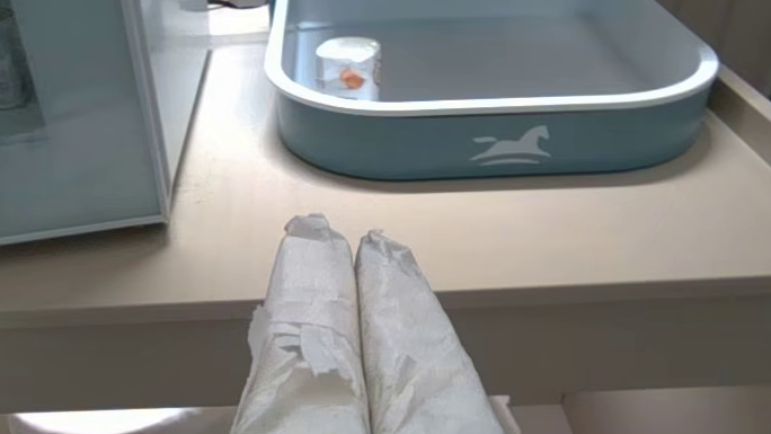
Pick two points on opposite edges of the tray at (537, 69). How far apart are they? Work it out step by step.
True size ≈ 32.9 cm
Edge pixels: (270, 81), (718, 62)
Size in pixels = √((718 - 270)² + (81 - 62)²) = 448 px
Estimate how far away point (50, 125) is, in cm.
45.2
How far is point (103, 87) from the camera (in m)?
0.43
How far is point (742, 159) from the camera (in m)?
0.54
